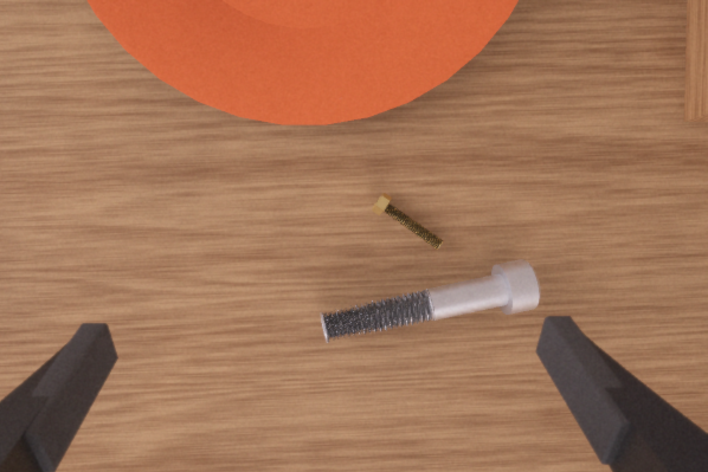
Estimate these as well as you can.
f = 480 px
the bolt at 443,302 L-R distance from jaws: right: 5.5 centimeters
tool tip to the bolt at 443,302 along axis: 9.3 centimeters
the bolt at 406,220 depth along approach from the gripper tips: 12.4 centimeters
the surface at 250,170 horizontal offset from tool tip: left: 3.7 centimeters
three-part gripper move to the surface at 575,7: right: 12.4 centimeters / up: 6.4 centimeters / forward: 17.8 centimeters
